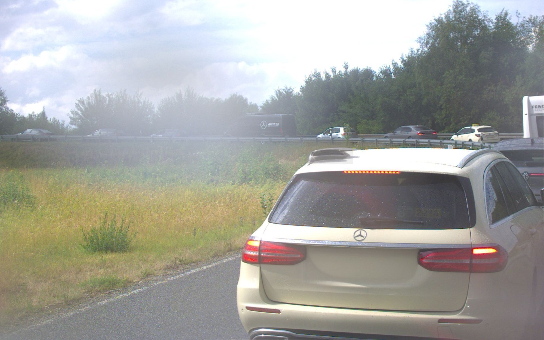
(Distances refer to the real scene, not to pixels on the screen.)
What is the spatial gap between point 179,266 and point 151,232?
578cm

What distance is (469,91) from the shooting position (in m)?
74.1

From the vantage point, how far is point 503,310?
538 cm

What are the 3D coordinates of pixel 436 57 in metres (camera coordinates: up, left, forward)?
(8.75, -13.51, 78.80)

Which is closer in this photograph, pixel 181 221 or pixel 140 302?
pixel 140 302

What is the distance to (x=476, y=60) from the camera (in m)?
75.8

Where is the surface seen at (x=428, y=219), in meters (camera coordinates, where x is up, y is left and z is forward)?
(-0.30, -0.91, 5.58)

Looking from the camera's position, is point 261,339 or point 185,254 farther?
point 185,254

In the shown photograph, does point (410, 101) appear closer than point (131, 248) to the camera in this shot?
No

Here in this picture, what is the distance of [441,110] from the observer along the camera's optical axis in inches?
3130

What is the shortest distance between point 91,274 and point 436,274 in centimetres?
737

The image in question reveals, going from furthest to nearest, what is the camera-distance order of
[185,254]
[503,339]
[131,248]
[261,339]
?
[131,248] → [185,254] → [261,339] → [503,339]

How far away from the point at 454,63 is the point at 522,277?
245 feet

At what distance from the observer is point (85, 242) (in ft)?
51.1

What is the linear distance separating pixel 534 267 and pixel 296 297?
4.51ft

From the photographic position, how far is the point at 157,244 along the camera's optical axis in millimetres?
15517

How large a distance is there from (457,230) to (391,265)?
0.42 metres

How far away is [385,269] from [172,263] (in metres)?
7.19

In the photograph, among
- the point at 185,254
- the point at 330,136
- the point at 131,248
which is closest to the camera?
the point at 185,254

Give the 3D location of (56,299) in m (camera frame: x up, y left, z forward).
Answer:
(-1.35, 2.19, 9.96)

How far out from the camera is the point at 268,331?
5.73m

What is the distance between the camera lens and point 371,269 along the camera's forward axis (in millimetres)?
5665

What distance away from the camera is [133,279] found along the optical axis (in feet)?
35.0
